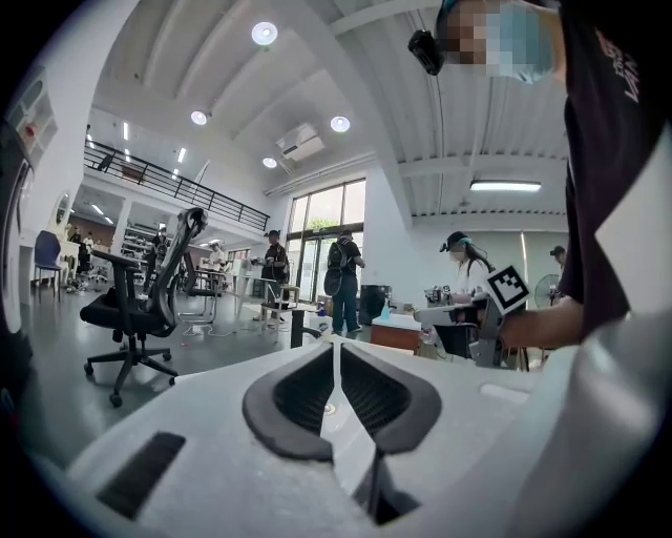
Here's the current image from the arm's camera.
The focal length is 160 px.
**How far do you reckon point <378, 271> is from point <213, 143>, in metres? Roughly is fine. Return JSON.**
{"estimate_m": 7.38}

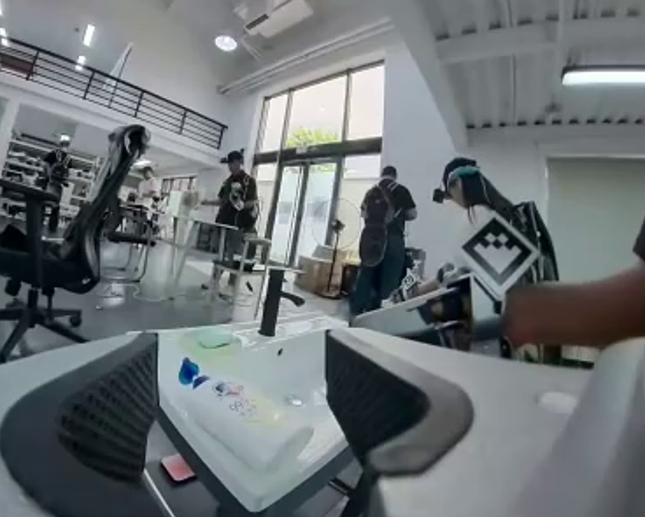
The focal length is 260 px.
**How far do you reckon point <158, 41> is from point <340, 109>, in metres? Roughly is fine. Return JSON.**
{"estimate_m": 4.92}

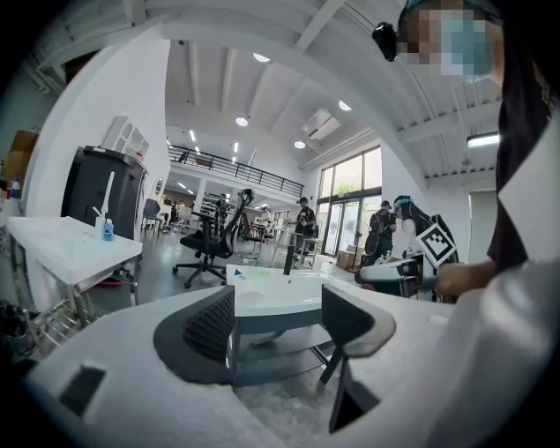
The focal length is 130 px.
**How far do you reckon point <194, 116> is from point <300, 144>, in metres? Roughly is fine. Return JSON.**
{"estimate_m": 5.43}

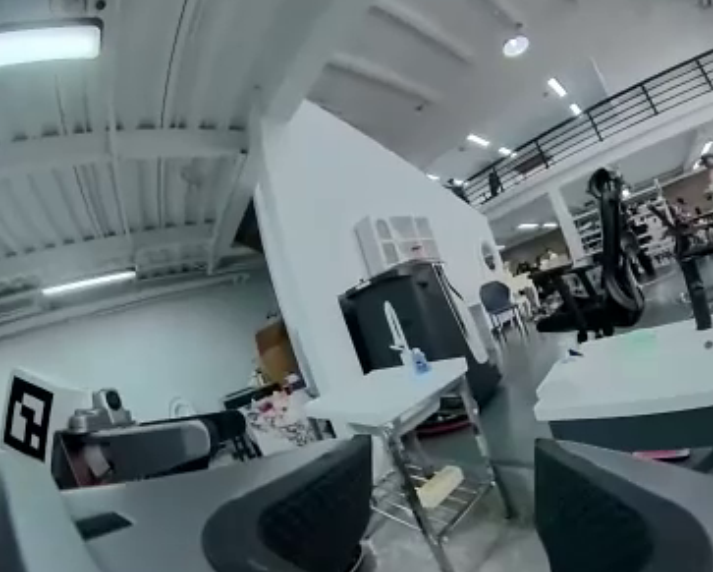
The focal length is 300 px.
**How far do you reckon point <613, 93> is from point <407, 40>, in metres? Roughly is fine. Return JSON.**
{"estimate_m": 4.53}

